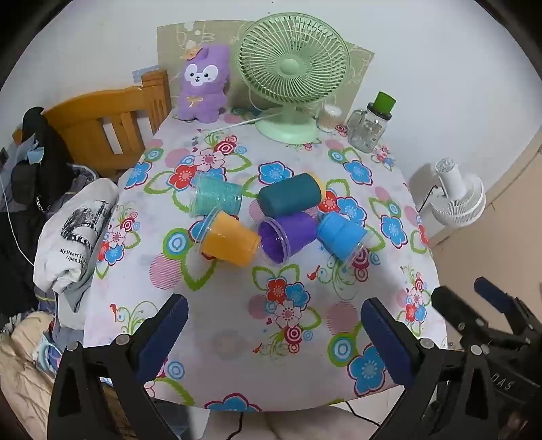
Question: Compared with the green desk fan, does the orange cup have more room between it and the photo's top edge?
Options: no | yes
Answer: yes

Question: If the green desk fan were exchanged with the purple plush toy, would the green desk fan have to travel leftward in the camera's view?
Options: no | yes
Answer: yes

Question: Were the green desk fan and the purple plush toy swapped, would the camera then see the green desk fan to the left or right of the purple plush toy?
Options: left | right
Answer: left

